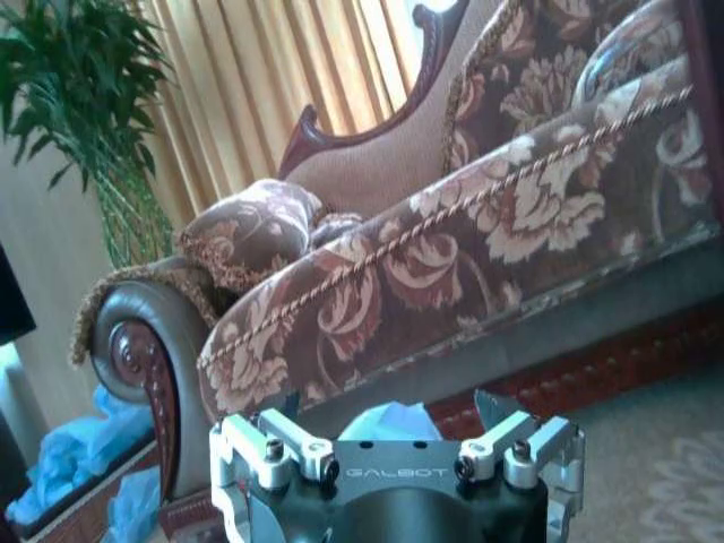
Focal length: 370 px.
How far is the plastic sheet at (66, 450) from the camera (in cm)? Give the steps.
True size ≈ 22.6 cm
Edge pixels: (50, 433), (91, 477)
Apparent size = sqrt((91 - 50)^2 + (477 - 433)^2) = 60 px
Distance from the camera = focal length * true size / apparent size = 370 * 22.6 / 60 = 139.4 cm
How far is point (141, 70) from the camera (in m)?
1.918
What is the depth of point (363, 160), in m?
1.560
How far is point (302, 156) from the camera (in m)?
1.683
